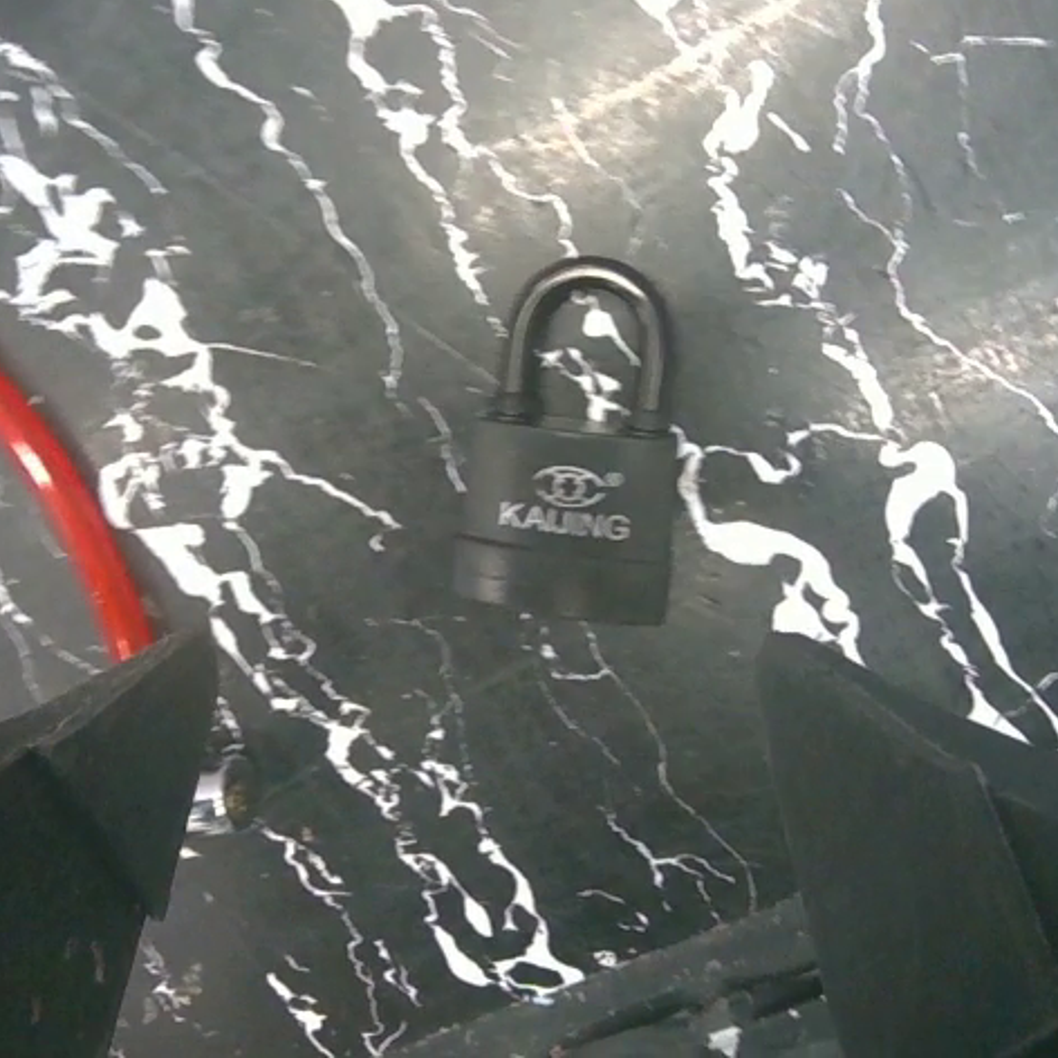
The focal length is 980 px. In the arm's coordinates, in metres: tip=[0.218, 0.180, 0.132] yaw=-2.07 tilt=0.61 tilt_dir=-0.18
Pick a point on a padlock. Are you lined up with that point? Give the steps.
Padlock: at (565, 530)
Where the gripper would land, going straight down: (569, 496)
Error right in the image ≈ -0.001 m
Error up in the image ≈ -0.009 m
Image right, in the arm's axes = (cos(yaw), sin(yaw)) = (cos(-2.07), sin(-2.07)) = (-0.479, -0.878)
Image up, in the arm's axes = (-sin(yaw), cos(yaw)) = (0.878, -0.479)
Move = error right × image right + error up × image up = -0.001 × (-0.479, -0.878) + (-0.009) × (0.878, -0.479) = (-0.007, 0.005) m
New position = tip + move = (0.218, 0.180) + (-0.007, 0.005) = (0.211, 0.185) m
Distance to move = √((-0.007)² + 0.005²) = 0.009 m
Lined up (within 0.02 m)? 0.009 < 0.02, so yes
